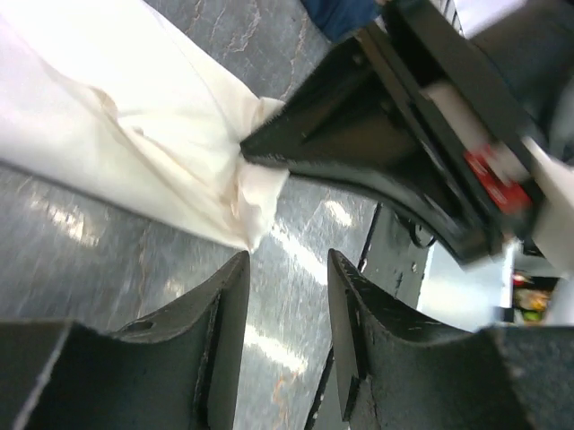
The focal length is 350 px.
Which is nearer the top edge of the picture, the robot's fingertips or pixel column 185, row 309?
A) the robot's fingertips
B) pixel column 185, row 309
A
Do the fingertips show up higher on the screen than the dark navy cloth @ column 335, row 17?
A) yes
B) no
B
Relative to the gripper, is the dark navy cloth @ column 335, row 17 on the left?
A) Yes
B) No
B
